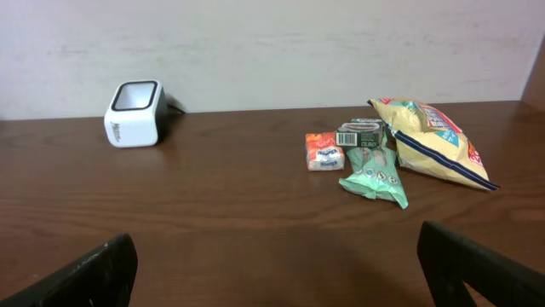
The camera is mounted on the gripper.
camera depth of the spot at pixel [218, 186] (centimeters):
39
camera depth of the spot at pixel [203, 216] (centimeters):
34
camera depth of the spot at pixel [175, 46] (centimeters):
53
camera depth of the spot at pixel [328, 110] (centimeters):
61
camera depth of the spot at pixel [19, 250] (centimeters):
31
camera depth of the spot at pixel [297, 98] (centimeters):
60
